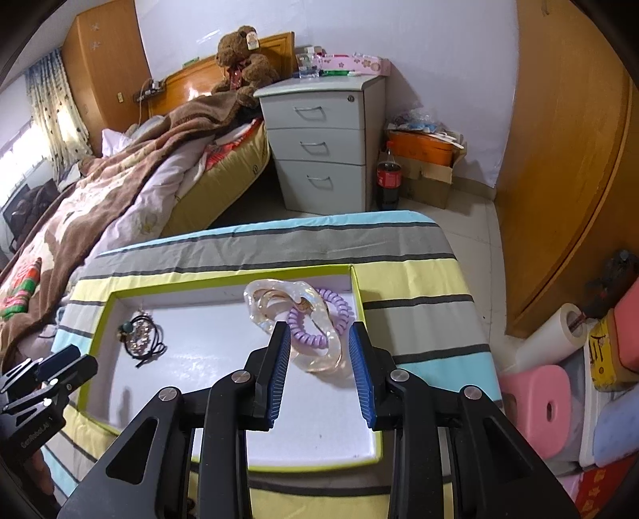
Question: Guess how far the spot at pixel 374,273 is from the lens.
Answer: roughly 9.0 in

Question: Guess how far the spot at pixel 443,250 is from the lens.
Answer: roughly 9.3 in

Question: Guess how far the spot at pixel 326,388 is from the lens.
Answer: roughly 6.6 in

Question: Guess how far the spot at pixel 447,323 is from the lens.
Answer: roughly 7.3 in

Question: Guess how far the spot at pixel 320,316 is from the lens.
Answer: roughly 6.6 in

